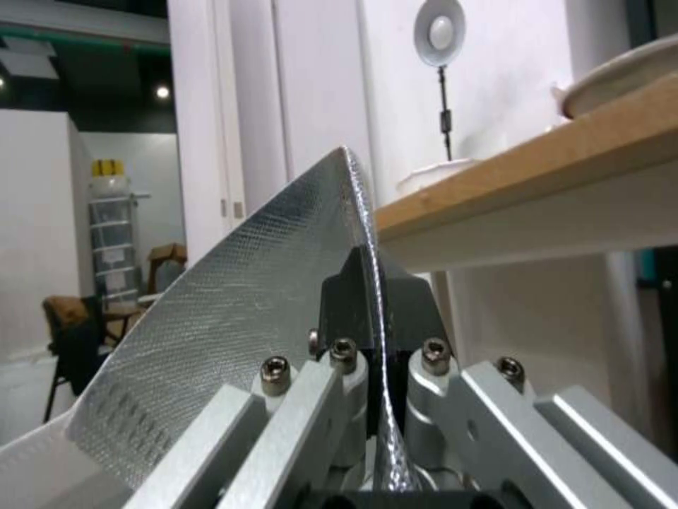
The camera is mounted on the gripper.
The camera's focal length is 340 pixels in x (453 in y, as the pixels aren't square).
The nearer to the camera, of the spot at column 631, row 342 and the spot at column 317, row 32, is the spot at column 631, row 342.
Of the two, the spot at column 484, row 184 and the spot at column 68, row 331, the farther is the spot at column 68, row 331.
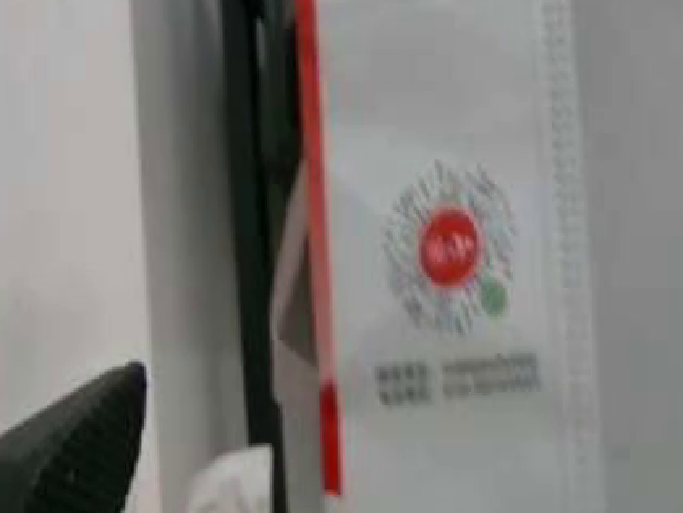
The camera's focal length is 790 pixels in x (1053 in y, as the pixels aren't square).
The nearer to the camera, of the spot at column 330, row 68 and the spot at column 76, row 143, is the spot at column 330, row 68.
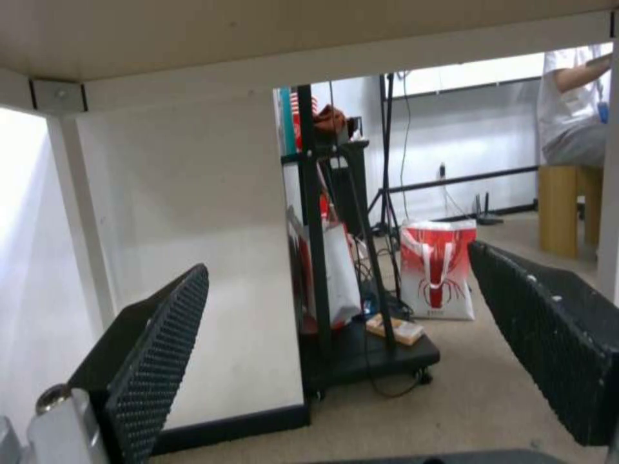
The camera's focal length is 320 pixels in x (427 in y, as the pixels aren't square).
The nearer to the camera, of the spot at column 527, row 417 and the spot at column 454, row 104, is the spot at column 527, row 417.
